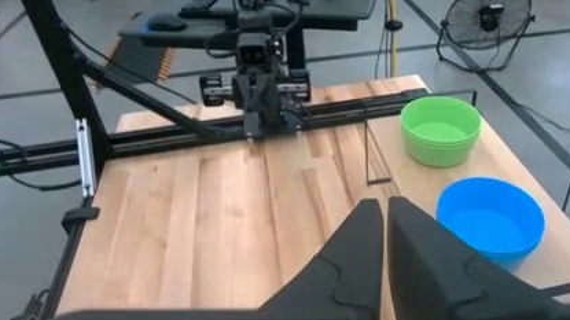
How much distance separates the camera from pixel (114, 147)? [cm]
About 99.1 centimeters.
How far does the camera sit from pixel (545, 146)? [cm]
About 208.1 centimeters.
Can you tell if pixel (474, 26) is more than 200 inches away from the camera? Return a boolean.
False
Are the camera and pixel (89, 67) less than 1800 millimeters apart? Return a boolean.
True
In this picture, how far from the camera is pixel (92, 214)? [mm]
About 853 millimeters.
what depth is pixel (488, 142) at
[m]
About 0.670 meters.
